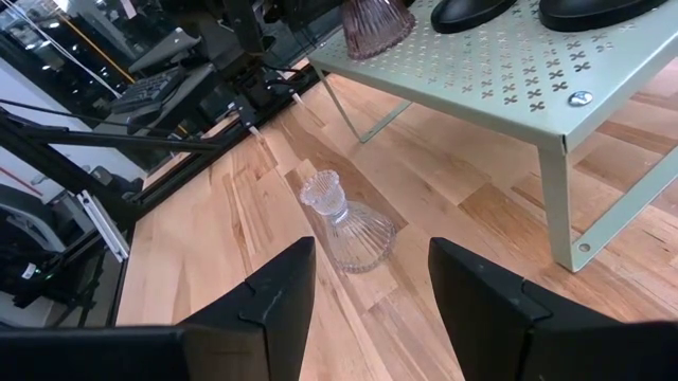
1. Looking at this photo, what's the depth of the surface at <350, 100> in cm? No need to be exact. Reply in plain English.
Approximately 60 cm.
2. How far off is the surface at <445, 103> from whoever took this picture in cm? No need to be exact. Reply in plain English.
It's about 22 cm away.
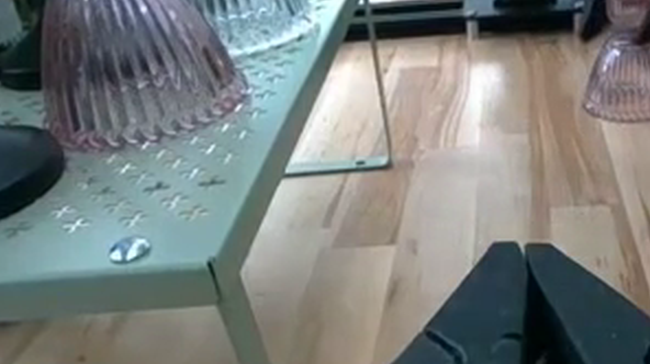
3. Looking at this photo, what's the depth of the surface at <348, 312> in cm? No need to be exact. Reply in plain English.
Approximately 37 cm.
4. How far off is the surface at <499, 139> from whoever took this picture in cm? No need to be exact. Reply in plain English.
It's about 50 cm away.
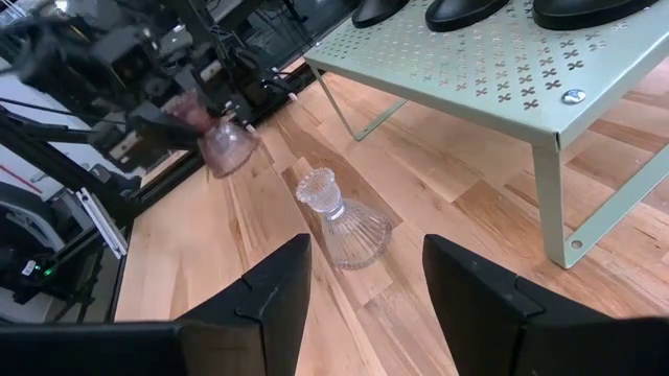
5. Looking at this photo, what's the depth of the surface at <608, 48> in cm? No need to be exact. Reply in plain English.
Approximately 17 cm.
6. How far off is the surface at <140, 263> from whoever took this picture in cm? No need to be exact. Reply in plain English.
It's about 58 cm away.
